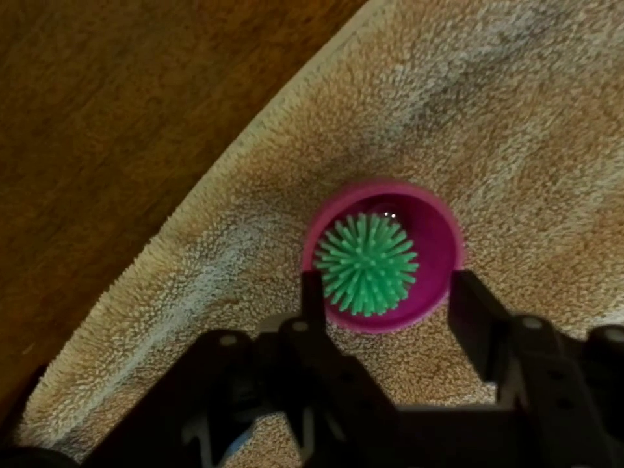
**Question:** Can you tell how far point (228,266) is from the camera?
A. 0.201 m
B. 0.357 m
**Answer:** A.

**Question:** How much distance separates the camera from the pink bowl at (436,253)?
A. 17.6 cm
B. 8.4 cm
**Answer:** A.

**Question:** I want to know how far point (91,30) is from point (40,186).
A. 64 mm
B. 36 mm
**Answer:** A.

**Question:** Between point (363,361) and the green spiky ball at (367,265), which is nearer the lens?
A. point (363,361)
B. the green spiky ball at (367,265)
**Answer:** B.

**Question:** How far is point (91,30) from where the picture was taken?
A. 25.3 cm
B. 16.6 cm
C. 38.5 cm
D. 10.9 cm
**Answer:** B.

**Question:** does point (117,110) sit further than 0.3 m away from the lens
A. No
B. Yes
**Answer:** A.

